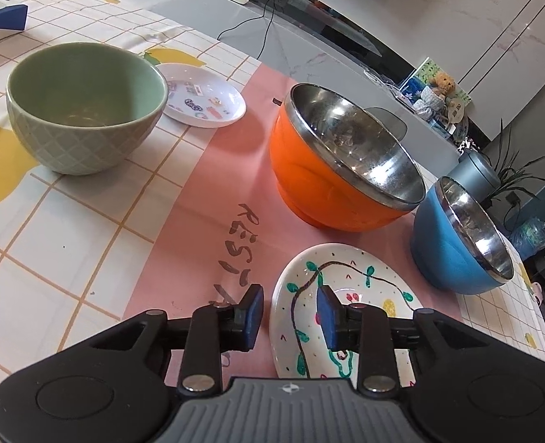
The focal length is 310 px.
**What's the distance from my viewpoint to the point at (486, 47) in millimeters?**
1231

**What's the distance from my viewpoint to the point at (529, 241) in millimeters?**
1846

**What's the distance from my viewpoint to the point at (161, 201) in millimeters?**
179

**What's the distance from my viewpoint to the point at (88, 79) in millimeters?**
161

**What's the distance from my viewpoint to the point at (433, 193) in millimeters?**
257

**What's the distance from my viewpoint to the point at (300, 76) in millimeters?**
1348

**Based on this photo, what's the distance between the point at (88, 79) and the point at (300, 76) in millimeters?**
1352

